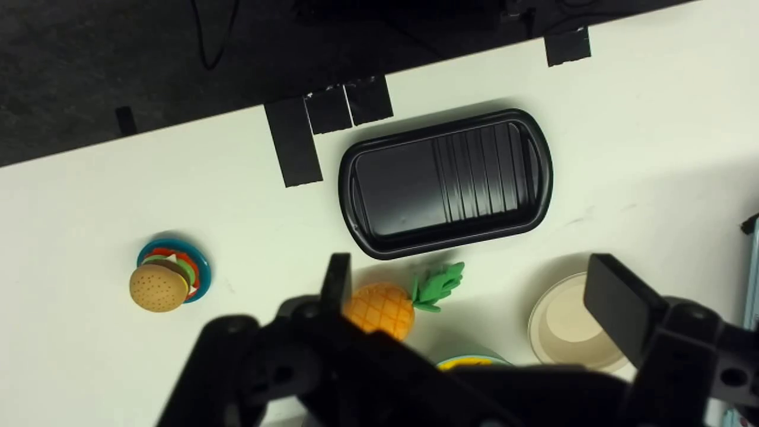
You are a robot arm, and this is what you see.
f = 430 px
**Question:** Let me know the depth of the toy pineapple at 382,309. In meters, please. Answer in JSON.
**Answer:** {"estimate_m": 0.534}

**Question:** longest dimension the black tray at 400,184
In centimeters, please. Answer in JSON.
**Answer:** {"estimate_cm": 26.4}

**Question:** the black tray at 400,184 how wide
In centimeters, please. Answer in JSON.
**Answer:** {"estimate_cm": 15.5}

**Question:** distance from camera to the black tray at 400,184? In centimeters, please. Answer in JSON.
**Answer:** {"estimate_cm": 55.1}

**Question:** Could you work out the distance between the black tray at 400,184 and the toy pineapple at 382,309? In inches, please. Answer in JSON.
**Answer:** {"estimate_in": 6.2}

